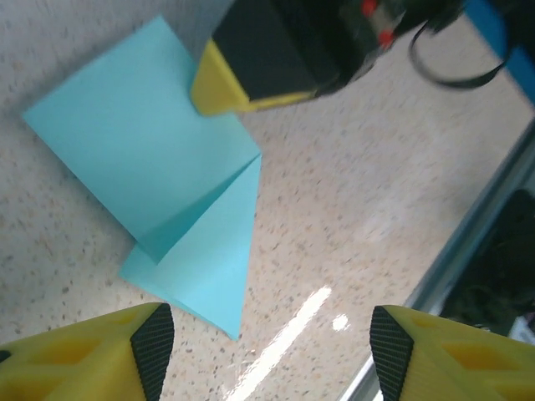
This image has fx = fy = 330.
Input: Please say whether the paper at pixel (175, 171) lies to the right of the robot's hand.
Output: nope
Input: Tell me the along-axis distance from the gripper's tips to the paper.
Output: about 11.1 centimeters
